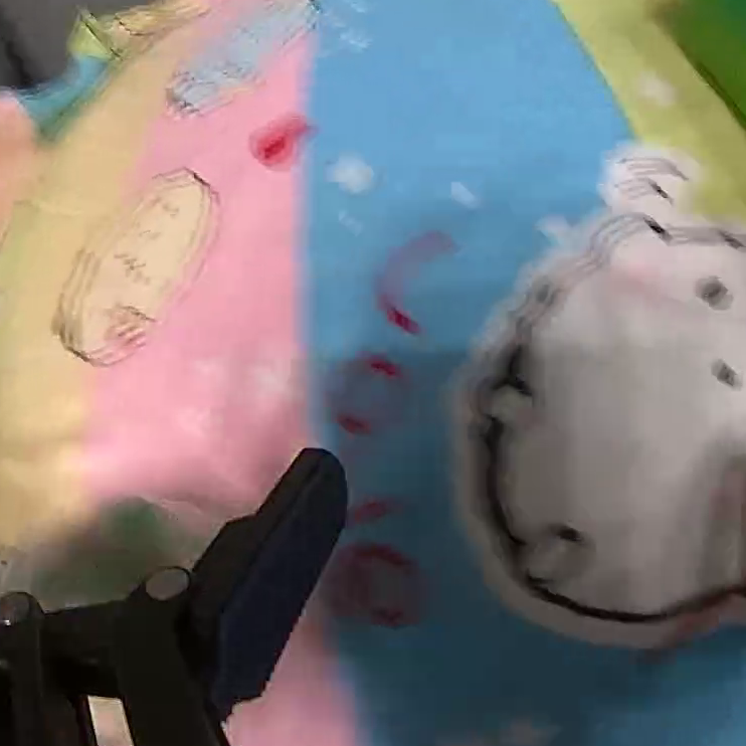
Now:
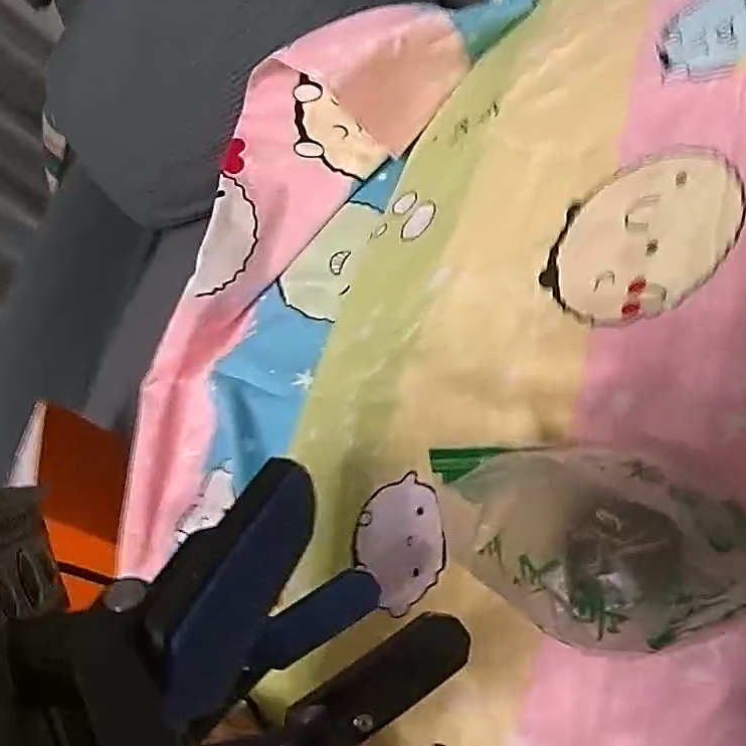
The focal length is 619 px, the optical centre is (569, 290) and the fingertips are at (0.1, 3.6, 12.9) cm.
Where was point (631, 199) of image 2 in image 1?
[126, 235]
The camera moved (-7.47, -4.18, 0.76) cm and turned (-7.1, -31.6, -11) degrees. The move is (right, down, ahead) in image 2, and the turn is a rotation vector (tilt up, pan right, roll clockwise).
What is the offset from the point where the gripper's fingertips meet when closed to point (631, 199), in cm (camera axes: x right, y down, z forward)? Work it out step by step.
Same point in image 1: (126, 235)
Lens distortion: too large to triangulate
Estimated depth ≈ 30.1 cm
Right of the camera = (x − centre x) × depth / focal length = (631 − 569) × 30.1 / 619 = 3.0 cm
Down from the camera = (y − centre y) × depth / focal length = (199 − 290) × 30.1 / 619 = -4.4 cm
Offset = (right, down, depth) − fingertips = (3.0, -4.4, 30.1) − (0.1, 3.6, 12.9) = (2.9, -8.0, 17.2) cm
Between the fingers? no
